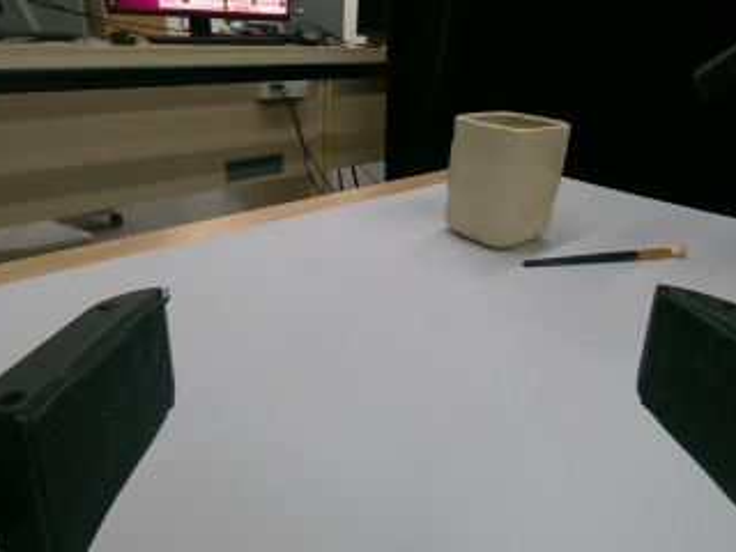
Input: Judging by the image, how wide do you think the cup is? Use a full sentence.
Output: The physical width of the cup comes out to 9.8cm.
